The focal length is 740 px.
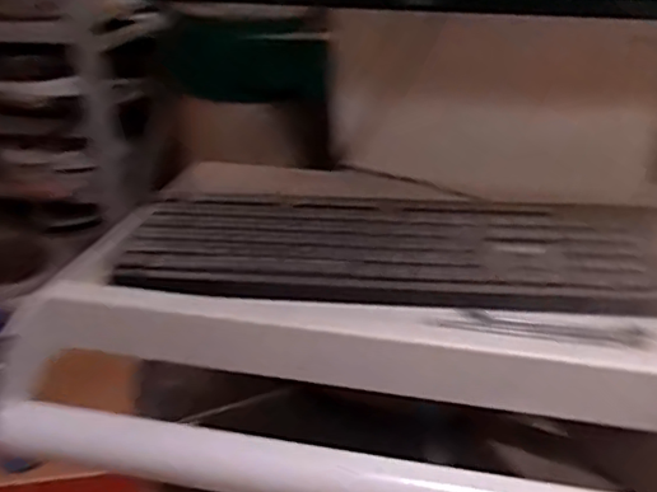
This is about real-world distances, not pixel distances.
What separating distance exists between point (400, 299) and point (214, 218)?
18.1 cm

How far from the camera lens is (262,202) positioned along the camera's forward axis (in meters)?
0.652

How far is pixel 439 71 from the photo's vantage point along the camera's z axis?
0.659 m

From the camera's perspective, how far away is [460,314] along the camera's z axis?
1.736ft

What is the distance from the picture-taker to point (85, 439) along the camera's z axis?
1.604ft

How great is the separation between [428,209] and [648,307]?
0.645ft

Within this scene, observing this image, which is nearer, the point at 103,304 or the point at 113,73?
the point at 103,304

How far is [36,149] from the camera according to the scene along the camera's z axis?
93.11 inches

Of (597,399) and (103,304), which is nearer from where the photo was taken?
(597,399)

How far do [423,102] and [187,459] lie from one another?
0.381 metres

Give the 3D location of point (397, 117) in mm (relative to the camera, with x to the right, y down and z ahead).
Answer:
(65, -119, 686)

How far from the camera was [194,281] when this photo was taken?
0.565 m

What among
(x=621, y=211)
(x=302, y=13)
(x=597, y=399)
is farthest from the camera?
(x=302, y=13)

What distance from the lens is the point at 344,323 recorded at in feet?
1.726

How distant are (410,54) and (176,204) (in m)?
0.239

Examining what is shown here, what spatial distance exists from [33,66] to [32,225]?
1.759 feet

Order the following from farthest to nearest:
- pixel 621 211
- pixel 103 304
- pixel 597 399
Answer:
1. pixel 621 211
2. pixel 103 304
3. pixel 597 399

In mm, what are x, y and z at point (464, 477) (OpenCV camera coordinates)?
(84, 144, 453)

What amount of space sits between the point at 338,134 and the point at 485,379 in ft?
0.941

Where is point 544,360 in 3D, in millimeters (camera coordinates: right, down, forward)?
(144, 76, 482)

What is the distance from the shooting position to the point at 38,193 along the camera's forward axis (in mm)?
2434

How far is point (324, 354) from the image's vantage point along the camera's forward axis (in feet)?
1.727

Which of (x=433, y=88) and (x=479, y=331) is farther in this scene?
(x=433, y=88)
